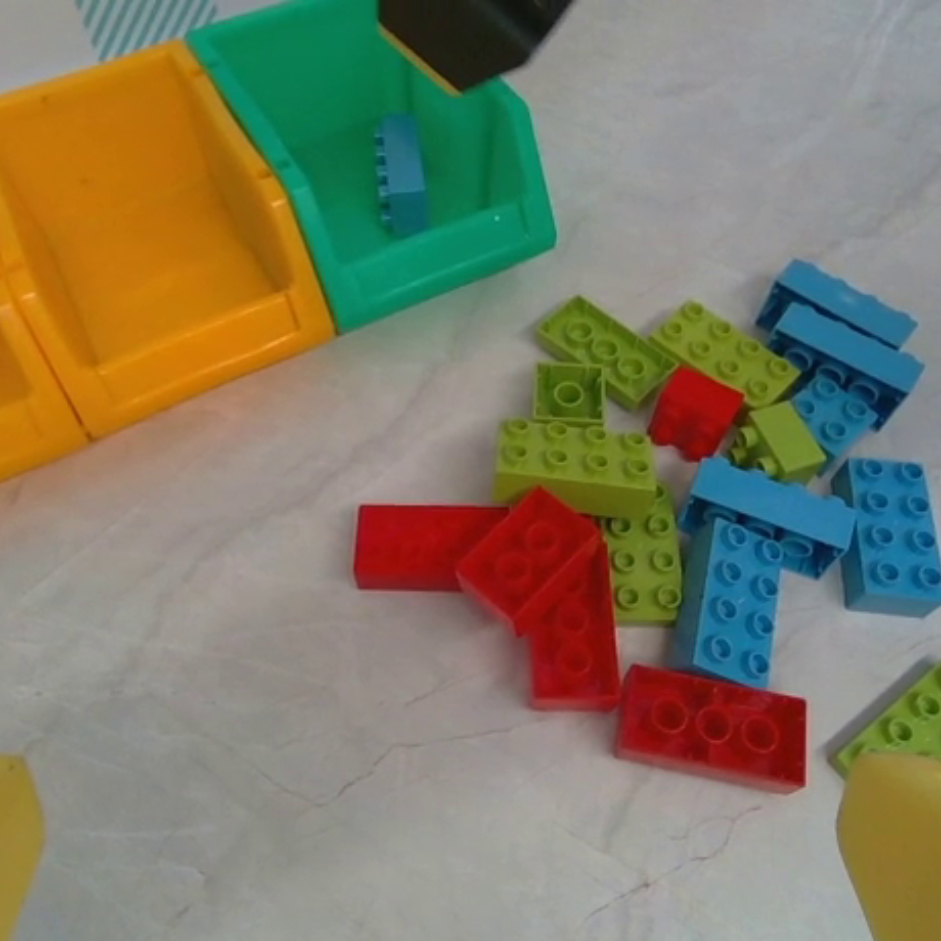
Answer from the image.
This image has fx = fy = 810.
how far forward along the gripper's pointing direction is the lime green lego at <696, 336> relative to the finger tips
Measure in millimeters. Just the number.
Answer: 304
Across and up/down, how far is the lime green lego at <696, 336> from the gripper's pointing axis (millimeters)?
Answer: 125 to the right, 27 down
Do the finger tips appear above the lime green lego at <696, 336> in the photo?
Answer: no
